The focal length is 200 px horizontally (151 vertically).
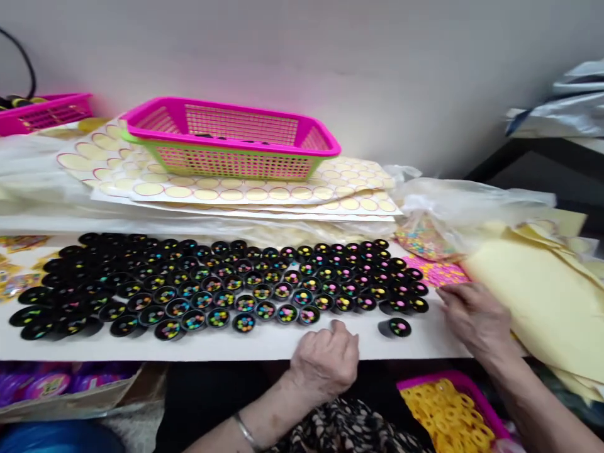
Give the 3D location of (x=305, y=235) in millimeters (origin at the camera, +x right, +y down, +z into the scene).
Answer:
(4, 23, 411)

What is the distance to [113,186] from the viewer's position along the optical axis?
282 mm

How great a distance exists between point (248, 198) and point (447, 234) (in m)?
0.396

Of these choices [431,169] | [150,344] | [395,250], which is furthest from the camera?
[431,169]

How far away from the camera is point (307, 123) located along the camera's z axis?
1.528 ft

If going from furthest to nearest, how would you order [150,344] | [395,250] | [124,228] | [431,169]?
[431,169] → [395,250] → [124,228] → [150,344]

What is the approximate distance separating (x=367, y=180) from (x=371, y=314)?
345 mm

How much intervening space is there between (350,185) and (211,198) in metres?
0.276

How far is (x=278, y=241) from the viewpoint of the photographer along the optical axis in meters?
0.393

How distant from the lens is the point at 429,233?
468 mm

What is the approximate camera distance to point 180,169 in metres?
0.338

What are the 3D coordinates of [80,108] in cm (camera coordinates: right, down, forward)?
(-47.2, -33.5, 37.6)

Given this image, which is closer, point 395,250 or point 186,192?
point 186,192

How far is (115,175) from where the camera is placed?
0.984 ft

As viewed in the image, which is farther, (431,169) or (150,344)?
(431,169)

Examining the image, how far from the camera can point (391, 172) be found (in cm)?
55.2

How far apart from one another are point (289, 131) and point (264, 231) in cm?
34.5

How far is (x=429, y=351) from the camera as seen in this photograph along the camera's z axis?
31.9 cm

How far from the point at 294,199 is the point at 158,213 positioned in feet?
0.776

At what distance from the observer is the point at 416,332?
0.344m

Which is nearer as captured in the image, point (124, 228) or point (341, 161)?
point (124, 228)

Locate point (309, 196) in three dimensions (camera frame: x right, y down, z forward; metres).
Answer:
(0.012, -0.076, 0.387)

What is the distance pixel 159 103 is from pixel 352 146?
0.533 m
